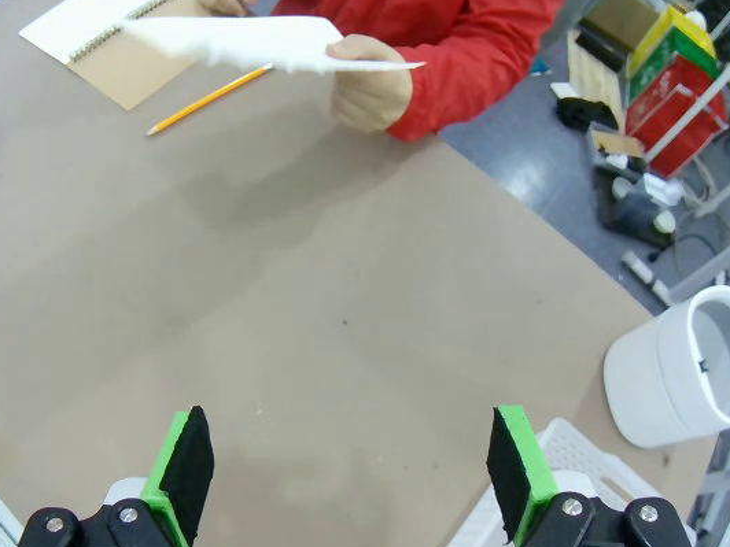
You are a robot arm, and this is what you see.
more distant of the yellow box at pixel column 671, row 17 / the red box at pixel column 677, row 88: yellow box
